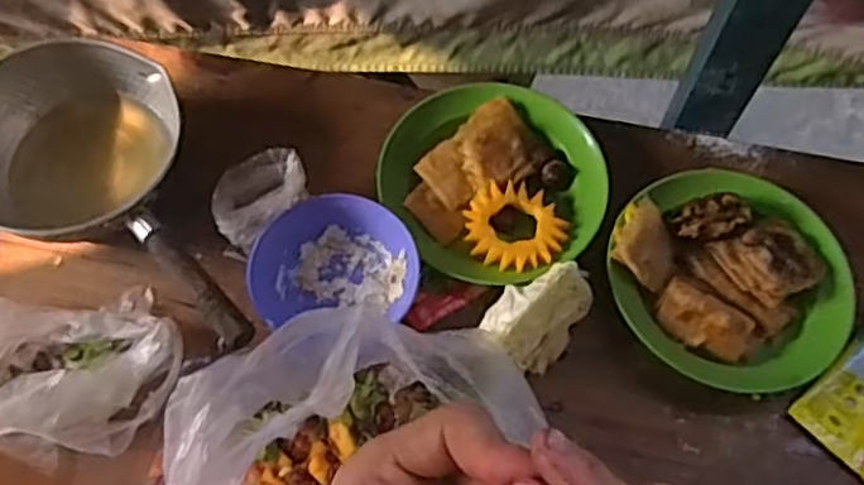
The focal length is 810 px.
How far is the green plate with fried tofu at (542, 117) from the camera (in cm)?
76.5
